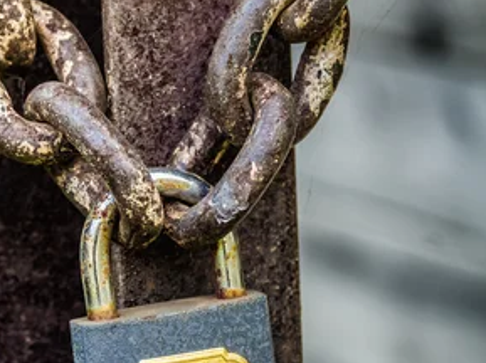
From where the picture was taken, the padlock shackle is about 0.506m away.
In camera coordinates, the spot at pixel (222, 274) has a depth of 0.514m.
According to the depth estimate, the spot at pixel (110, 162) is 0.492m from the camera.
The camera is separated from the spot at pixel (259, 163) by 0.494m.
